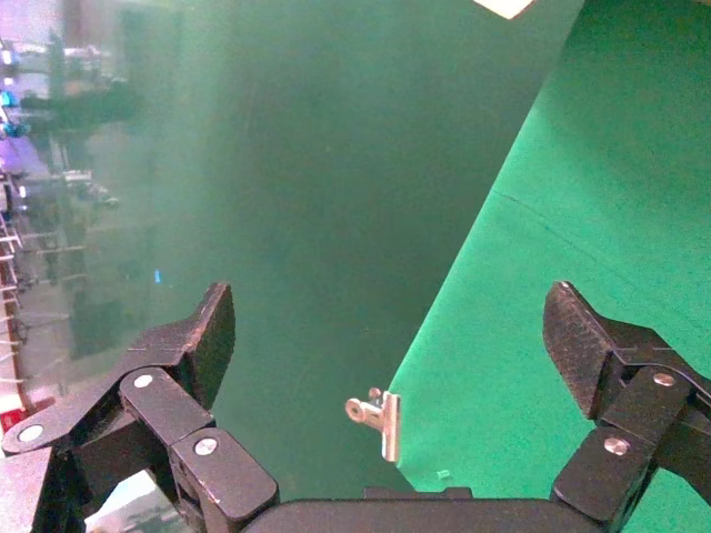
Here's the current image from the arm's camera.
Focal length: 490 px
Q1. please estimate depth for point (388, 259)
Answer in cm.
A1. 44.9

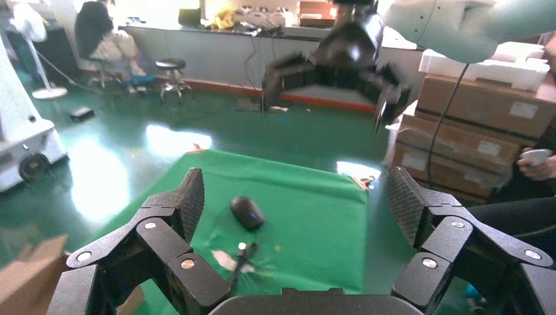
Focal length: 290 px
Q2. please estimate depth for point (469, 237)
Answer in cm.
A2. 9.9

